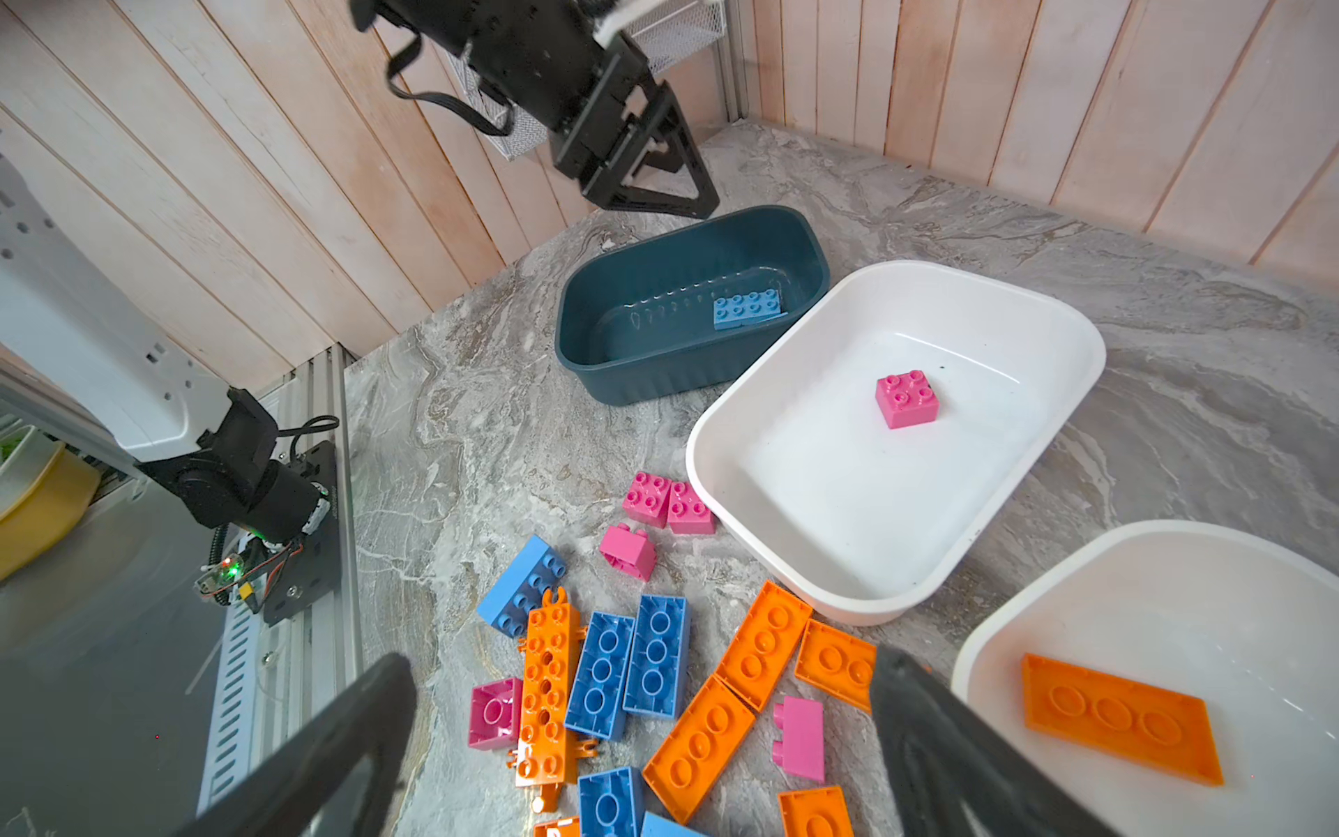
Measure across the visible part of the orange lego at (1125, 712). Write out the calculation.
Actual span: about 3.4 cm
Edge pixels: (1113, 755), (1134, 682)
Apparent span = sqrt((1134 - 1113)^2 + (755 - 682)^2) = 76 px
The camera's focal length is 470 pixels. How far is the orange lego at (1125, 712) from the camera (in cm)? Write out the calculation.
Depth = focal length * actual span / apparent span = 470 * 3.4 / 76 = 21.0 cm
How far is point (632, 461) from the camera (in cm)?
40.8
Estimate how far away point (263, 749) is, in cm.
35.4
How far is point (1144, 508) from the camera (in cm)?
27.2
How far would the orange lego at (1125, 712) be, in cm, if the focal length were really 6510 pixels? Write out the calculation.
Depth = focal length * actual span / apparent span = 6510 * 3.4 / 76 = 291.2 cm
